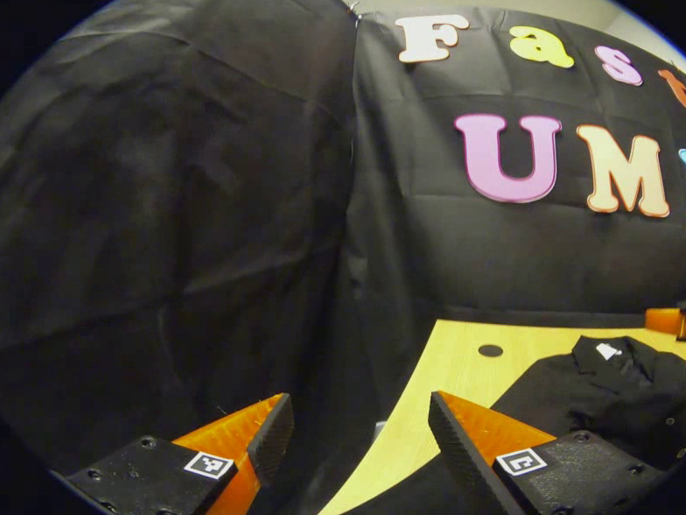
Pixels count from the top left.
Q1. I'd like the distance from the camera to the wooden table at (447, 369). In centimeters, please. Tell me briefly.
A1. The wooden table at (447, 369) lies at roughly 42.7 cm from the camera.

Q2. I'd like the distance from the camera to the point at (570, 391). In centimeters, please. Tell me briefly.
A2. The point at (570, 391) lies at roughly 27.6 cm from the camera.

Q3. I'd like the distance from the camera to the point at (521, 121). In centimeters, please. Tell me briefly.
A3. The point at (521, 121) lies at roughly 59.3 cm from the camera.

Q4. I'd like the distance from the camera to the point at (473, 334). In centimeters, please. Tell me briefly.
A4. The point at (473, 334) lies at roughly 53.8 cm from the camera.

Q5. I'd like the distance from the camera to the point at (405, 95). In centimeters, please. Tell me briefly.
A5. The point at (405, 95) lies at roughly 77.5 cm from the camera.

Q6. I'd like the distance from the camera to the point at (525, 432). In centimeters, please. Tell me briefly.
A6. The point at (525, 432) lies at roughly 7.2 cm from the camera.

